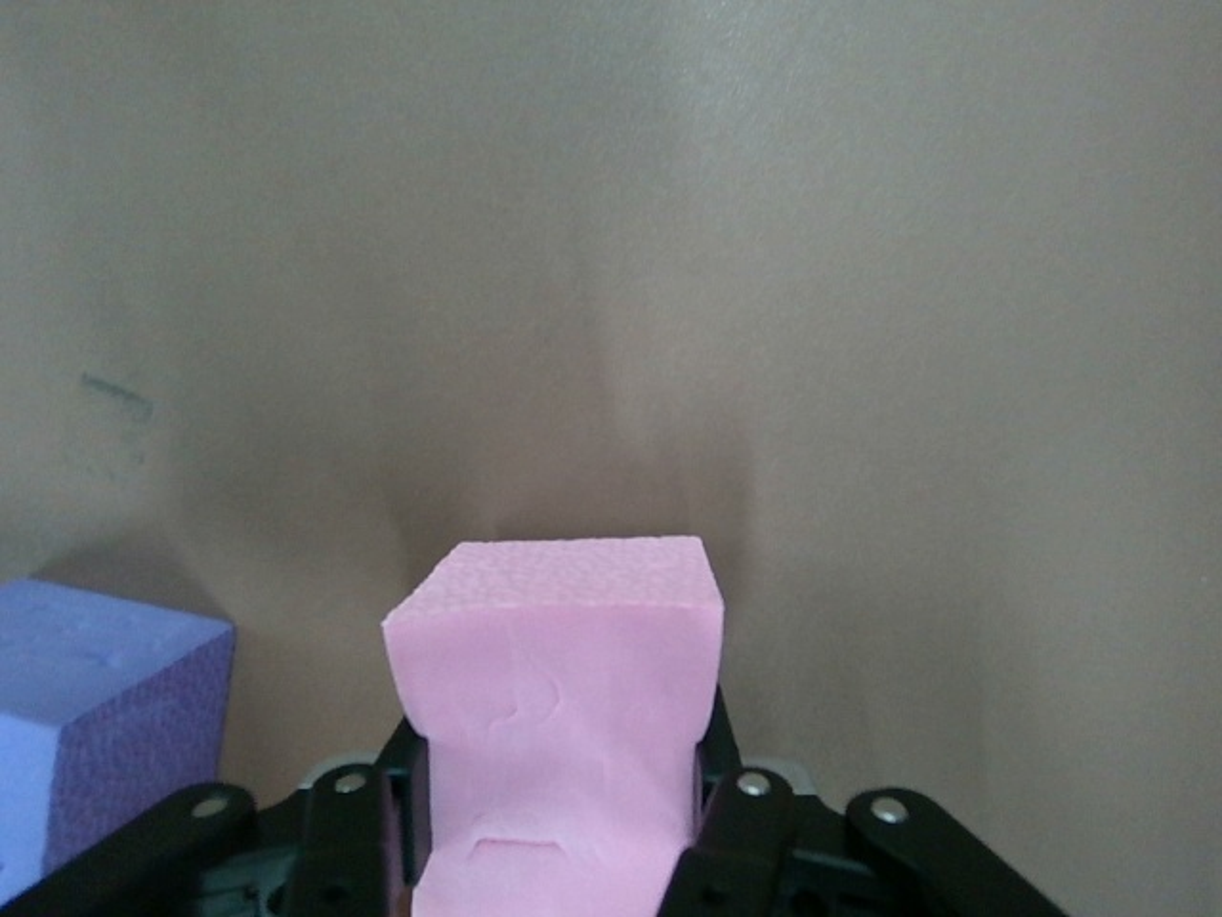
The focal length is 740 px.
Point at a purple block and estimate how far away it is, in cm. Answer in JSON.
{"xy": [111, 682], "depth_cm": 15.7}
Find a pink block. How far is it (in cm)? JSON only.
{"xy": [554, 663], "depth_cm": 12.7}
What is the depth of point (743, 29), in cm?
17.5
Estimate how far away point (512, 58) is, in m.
0.178
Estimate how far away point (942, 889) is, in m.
0.091
